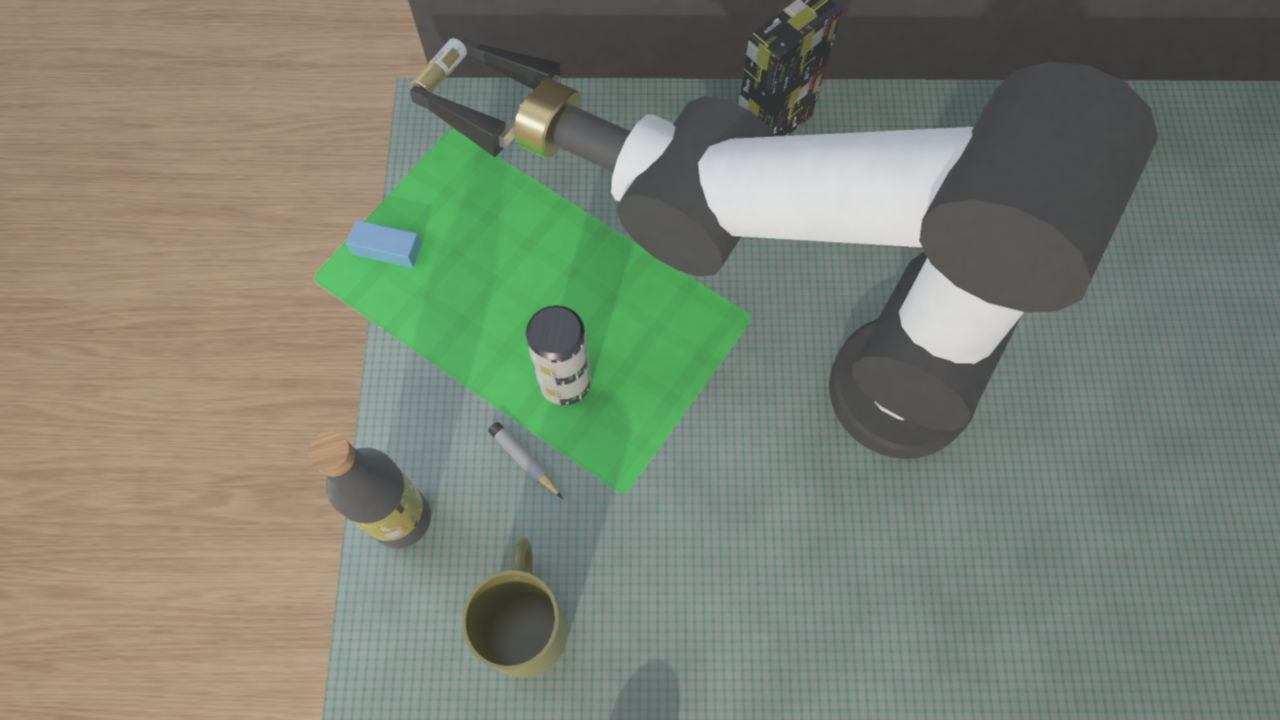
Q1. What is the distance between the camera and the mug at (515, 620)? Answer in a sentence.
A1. The picture puts the mug at (515, 620) at a depth of 88.5 centimeters.

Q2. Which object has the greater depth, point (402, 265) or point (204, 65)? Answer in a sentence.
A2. Looking at point (402, 265) and point (204, 65), the one further back is point (204, 65).

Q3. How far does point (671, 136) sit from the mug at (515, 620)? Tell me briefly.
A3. The mug at (515, 620) and point (671, 136) are 46.2 centimeters apart.

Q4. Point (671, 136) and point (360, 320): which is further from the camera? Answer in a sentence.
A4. Comparing how far point (671, 136) and point (360, 320) are from the camera, the farther is point (360, 320).

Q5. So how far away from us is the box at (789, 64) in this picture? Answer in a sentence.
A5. The camera is separated from the box at (789, 64) by 94.0 centimeters.

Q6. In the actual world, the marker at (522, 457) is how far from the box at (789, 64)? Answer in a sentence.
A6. The distance separating the marker at (522, 457) and the box at (789, 64) is roughly 46.6 centimeters.

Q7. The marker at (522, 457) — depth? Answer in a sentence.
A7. From the lens, the marker at (522, 457) is about 93.1 centimeters away.

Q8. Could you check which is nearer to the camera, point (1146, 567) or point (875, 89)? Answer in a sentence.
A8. For point (1146, 567) versus point (875, 89), closer to the camera is point (1146, 567).

